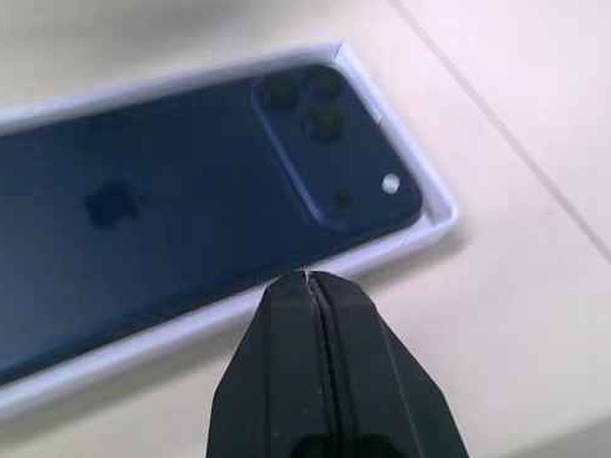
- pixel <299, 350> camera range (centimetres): 6.7
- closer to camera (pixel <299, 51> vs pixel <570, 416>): pixel <570, 416>
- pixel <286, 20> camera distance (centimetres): 24.2
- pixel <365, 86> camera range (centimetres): 22.4
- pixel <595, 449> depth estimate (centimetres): 17.0
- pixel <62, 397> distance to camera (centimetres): 13.1
